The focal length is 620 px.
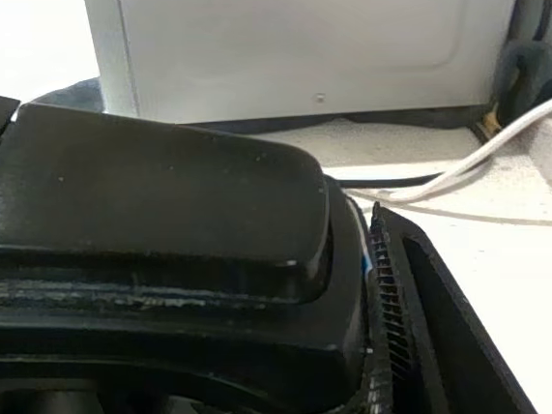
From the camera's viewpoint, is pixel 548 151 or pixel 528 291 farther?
pixel 548 151

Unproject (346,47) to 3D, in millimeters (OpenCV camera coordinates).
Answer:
(58, -128, 524)

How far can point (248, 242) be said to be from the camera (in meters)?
0.070

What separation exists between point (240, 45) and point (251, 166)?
1.441 ft

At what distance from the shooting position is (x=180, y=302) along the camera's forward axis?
0.068m

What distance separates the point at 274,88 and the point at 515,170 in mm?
216

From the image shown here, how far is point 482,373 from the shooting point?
84 mm

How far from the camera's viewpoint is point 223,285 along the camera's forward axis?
0.224ft

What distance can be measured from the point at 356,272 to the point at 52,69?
714 millimetres

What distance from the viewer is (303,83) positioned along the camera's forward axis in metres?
0.537

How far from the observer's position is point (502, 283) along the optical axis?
43.7cm

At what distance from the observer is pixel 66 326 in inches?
2.50

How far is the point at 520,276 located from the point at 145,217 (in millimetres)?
418

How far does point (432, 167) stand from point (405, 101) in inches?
2.65

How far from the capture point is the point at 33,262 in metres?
0.065

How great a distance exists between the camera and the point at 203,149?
87mm

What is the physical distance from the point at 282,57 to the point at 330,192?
0.446m

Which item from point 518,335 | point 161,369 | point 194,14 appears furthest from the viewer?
point 194,14

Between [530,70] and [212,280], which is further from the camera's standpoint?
[530,70]

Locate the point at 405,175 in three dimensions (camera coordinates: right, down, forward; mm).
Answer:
(109, -25, 531)

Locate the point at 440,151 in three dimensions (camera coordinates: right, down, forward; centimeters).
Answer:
(14.5, -4.7, 56.2)

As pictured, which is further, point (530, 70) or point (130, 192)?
point (530, 70)

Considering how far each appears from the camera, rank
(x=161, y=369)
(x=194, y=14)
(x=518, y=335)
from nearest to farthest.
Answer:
(x=161, y=369) → (x=518, y=335) → (x=194, y=14)
